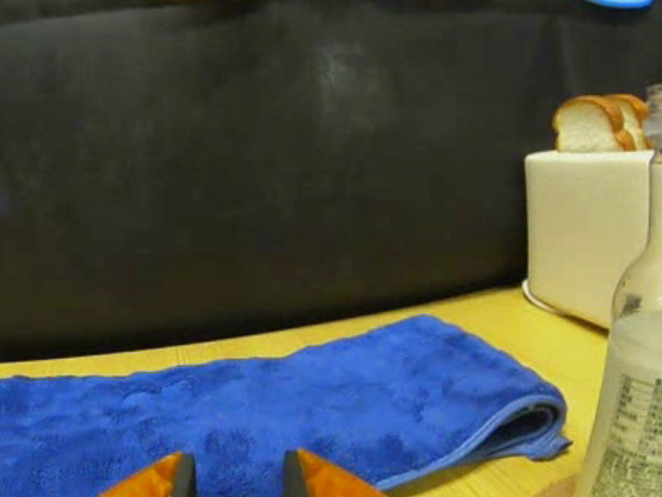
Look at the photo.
Q1. What's the length of the vector from the folded blue towel at (260, 422) to the point at (304, 85)? (Unit: millimetres)
A1. 317 mm.

Q2. Estimate the camera's range to the point at (437, 110). (Unit: millimetres)
A2. 481 mm.

Q3. Between the point at (197, 70) and the folded blue towel at (260, 422), which is further from where the shot was taken?
A3. The point at (197, 70).

Q4. Which of the point at (657, 49) or the point at (509, 466) is the shorter distance from the camera?
A4. The point at (509, 466).

Q5. Depth difference? the point at (654, 64) vs. the point at (315, 142). (Unit: millimetres)
A5. 95 mm.

Q6. Based on this photo, what's the distance between the point at (315, 142) and the point at (509, 466)? (Unit: millimetres)
A6. 329 mm.

Q7. From this vantage point, how far off is the point at (304, 85)? (Unit: millimetres)
A7. 437 mm.

Q8. The point at (197, 70) is how far from the point at (657, 49)? (Unit: millimetres)
A8. 570 mm.

